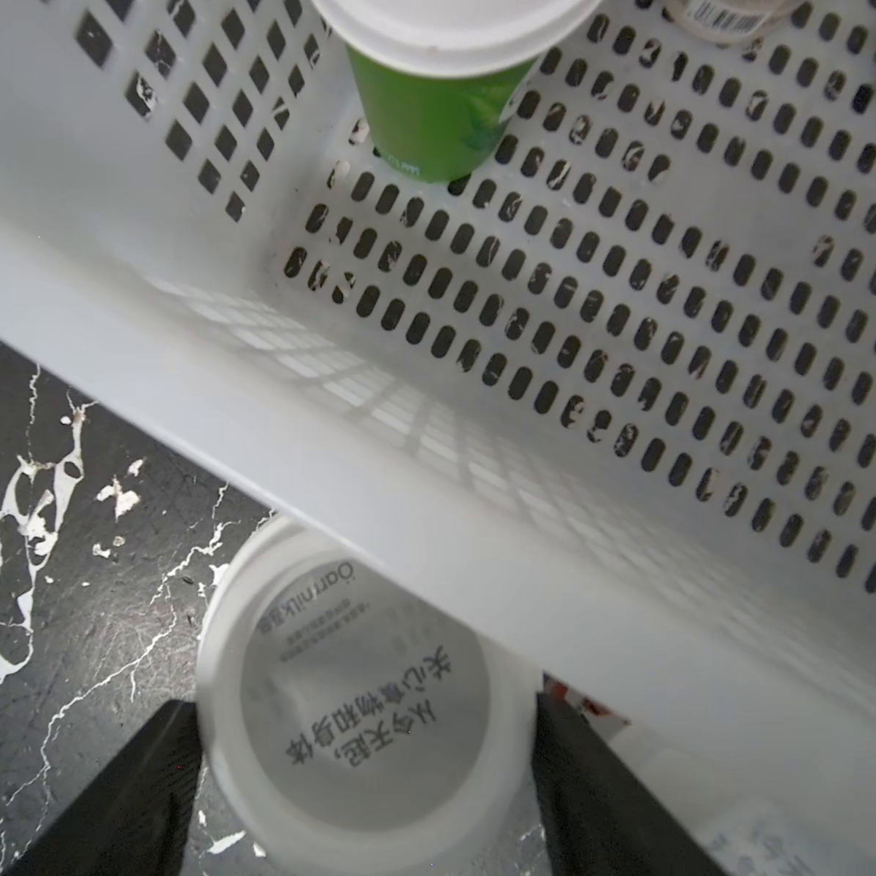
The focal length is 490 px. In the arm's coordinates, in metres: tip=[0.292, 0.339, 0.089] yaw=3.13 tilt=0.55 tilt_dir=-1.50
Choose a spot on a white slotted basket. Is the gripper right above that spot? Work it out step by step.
White slotted basket: pixel (671, 387)
Where the gripper would land: (378, 622)
Error right in the image ≈ 0.095 m
Error up in the image ≈ 0.073 m
Image right, in the arm's axes = (cos(yaw), sin(yaw)) = (cos(3.13), sin(3.13)) = (-1.000, 0.012)
Image up, in the arm's axes = (-sin(yaw), cos(yaw)) = (-0.012, -1.000)
Move = error right × image right + error up × image up = 0.095 × (-1.000, 0.012) + 0.073 × (-0.012, -1.000) = (-0.096, -0.072) m
Goal = tip + move = (0.292, 0.339) + (-0.096, -0.072) = (0.196, 0.267) m
Length of the move = √((-0.096)² + (-0.072)²) = 0.120 m
Lined up (within 0.02 m)? 0.120 ≥ 0.02, so no
